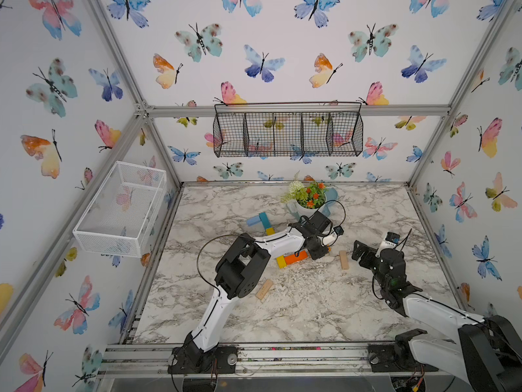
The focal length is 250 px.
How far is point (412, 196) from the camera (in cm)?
125.1
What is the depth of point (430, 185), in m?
1.143
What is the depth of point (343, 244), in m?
1.021
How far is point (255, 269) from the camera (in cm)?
55.1
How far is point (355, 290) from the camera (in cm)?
89.8
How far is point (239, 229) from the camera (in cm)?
106.6
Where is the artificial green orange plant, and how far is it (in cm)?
(313, 196), 98.4 cm
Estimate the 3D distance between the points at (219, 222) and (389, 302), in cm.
73.9
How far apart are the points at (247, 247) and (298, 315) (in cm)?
38.4
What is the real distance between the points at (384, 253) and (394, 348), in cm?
26.8
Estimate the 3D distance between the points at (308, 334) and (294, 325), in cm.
5.1
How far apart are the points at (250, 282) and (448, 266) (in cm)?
87.6
